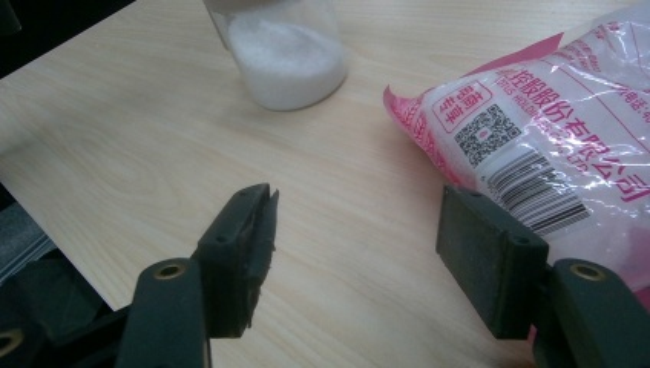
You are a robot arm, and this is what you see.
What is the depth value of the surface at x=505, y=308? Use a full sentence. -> The distance from the camera to the surface at x=505, y=308 is 71mm.
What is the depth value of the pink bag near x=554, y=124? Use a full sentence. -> The distance from the camera to the pink bag near x=554, y=124 is 116mm.
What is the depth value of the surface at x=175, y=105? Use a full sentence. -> The distance from the camera to the surface at x=175, y=105 is 294mm.
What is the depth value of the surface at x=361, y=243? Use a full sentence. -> The distance from the camera to the surface at x=361, y=243 is 164mm.
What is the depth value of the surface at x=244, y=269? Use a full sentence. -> The distance from the camera to the surface at x=244, y=269 is 73mm.
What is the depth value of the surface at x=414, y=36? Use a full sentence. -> The distance from the camera to the surface at x=414, y=36 is 272mm.
